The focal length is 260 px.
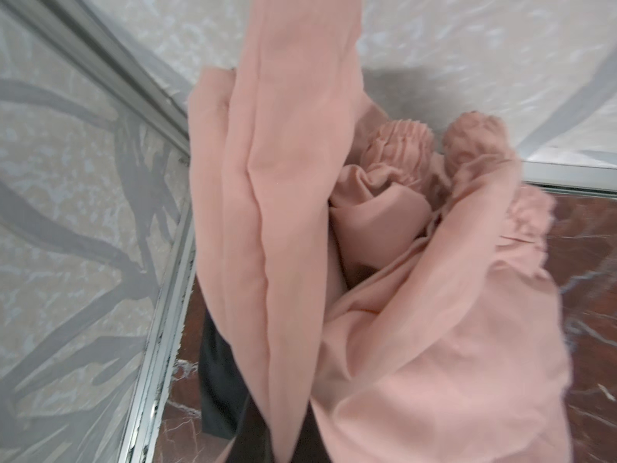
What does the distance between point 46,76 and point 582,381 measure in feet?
1.66

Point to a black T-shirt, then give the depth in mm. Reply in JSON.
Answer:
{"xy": [221, 381], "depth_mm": 237}

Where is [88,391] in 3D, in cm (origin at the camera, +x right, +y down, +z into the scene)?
(-25.4, 17.3, 27.7)

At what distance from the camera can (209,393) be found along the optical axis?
0.24 meters

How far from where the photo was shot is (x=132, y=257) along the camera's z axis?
31.0 cm

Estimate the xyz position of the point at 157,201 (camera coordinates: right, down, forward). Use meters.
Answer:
(-0.206, -0.038, 0.334)

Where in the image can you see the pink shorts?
(417,320)

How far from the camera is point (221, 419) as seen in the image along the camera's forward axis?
0.779ft

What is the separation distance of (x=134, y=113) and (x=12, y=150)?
114mm

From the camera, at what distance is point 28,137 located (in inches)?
7.55

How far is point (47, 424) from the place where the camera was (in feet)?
0.78

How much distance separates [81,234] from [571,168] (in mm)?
494

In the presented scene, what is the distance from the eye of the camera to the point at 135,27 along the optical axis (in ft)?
0.66

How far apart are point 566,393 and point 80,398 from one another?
47.5 centimetres

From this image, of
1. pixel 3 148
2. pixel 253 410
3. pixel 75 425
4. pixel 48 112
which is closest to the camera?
pixel 253 410

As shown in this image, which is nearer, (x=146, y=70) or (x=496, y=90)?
(x=496, y=90)

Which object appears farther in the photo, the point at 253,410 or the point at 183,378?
the point at 183,378

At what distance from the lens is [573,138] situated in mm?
258

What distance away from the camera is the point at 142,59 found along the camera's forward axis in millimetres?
233
